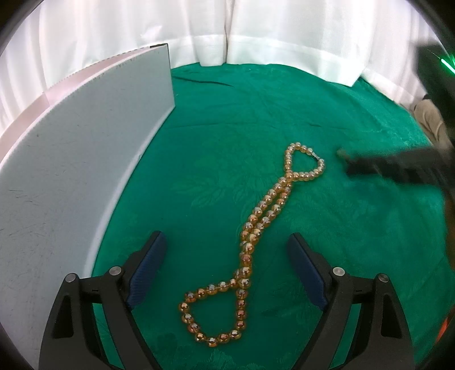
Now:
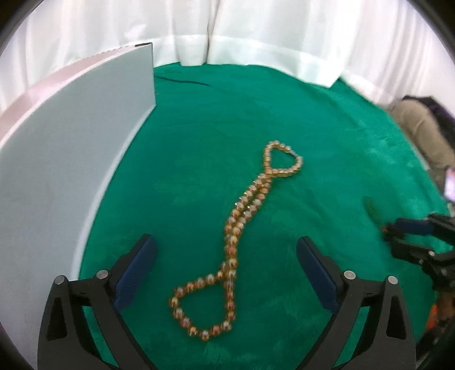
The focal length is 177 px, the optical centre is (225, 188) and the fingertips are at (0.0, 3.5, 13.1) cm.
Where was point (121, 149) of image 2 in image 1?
[138, 150]
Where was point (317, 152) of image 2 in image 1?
[340, 155]
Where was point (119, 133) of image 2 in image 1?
[136, 135]
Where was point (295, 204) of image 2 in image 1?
[316, 210]
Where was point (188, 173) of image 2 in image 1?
[206, 175]
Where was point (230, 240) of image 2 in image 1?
[246, 246]
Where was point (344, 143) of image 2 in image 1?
[367, 145]
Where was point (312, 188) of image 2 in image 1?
[334, 193]
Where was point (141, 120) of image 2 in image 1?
[160, 121]
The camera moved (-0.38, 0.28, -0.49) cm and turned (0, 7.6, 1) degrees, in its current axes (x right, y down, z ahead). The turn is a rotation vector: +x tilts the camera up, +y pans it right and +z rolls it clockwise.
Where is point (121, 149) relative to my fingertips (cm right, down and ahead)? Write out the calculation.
In image 1: (138, 150)
Lens distortion: too large to triangulate
Depth ~ 14.9 cm
Right of the camera ~ -10.3 cm
Down from the camera ~ -3.8 cm
From the fingertips = (right, down, depth) - fingertips = (-10.3, -3.8, 14.9) - (0.0, 3.5, 13.1) = (-10.3, -7.3, 1.8) cm
Would the fingertips close on that exact spot? no
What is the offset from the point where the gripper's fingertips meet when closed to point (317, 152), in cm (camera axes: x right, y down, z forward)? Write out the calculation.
In image 1: (340, 155)
Lens distortion: too large to triangulate
Depth ~ 19.9 cm
Right of the camera ~ 11.7 cm
Down from the camera ~ -4.5 cm
From the fingertips = (right, down, depth) - fingertips = (11.7, -4.5, 19.9) - (0.0, 3.5, 13.1) = (11.7, -8.0, 6.8) cm
Would the fingertips close on that exact spot? no
